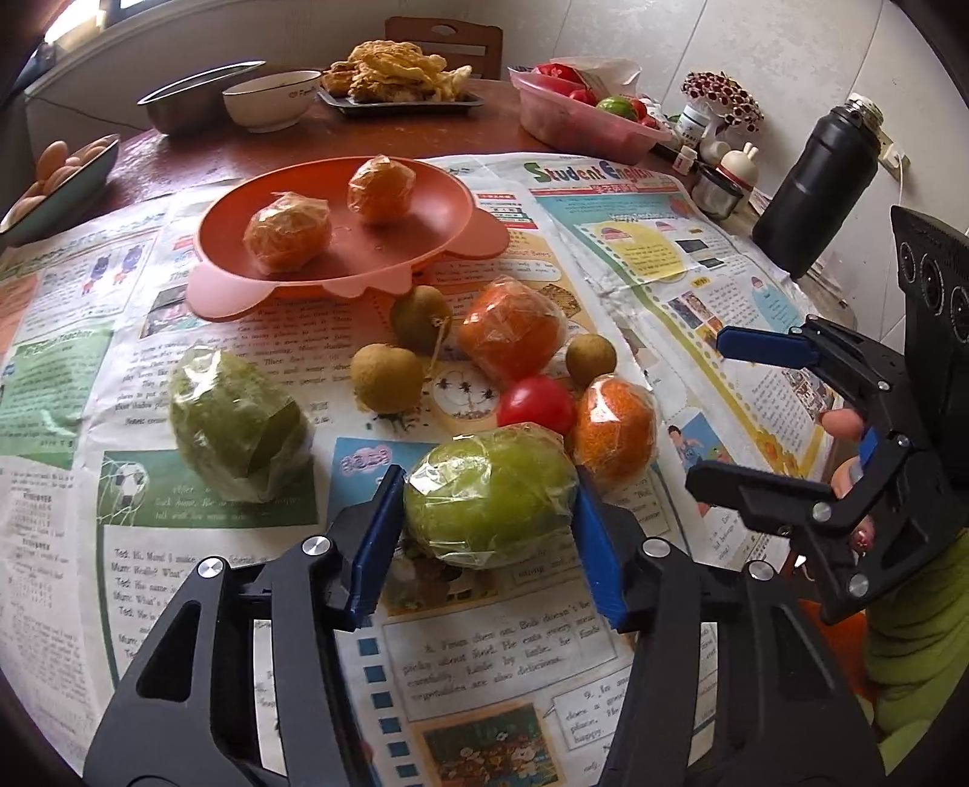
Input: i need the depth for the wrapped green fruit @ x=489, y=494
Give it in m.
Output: Approximately 0.094m.
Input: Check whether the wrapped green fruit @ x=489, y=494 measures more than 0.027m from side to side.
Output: Yes.
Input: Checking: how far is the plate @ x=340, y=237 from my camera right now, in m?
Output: Approximately 0.192m.
